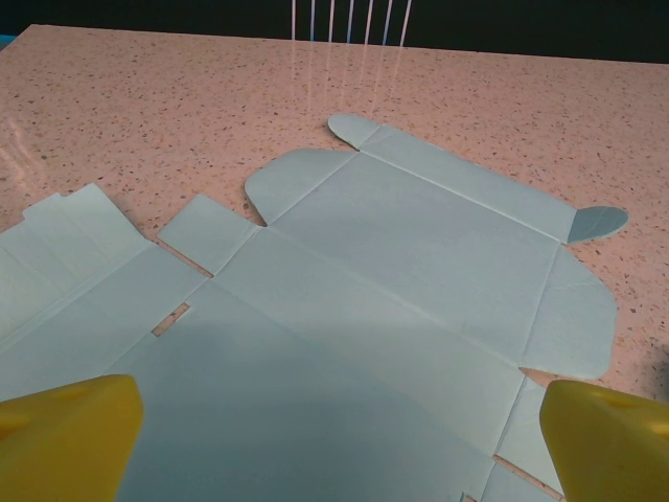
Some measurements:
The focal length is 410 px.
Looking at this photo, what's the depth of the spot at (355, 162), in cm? 27.4 cm.
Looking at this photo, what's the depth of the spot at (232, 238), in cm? 21.5 cm.
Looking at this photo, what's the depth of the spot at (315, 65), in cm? 37.2 cm.
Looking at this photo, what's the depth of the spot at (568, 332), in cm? 20.0 cm.
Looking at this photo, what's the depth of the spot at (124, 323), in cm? 18.2 cm.
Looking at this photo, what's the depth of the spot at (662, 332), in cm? 20.7 cm.
